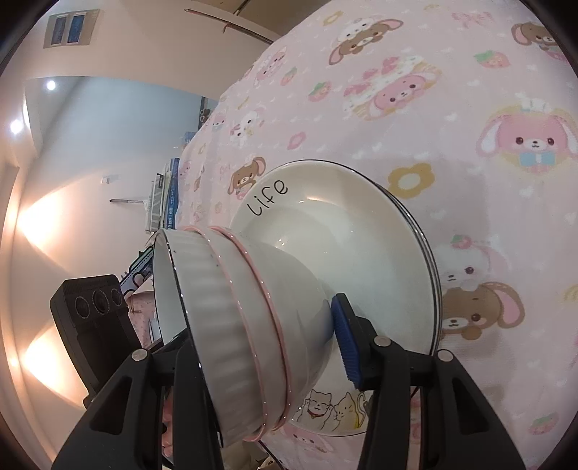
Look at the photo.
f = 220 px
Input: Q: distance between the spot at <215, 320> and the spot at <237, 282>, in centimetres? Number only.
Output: 1.6
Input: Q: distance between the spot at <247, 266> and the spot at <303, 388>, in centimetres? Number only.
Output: 6.0
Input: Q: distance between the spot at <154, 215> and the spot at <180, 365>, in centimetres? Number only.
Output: 66.3
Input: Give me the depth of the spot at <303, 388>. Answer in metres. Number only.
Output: 0.083
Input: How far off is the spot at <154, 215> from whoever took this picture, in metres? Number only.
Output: 0.595
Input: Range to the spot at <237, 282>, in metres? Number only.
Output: 0.077
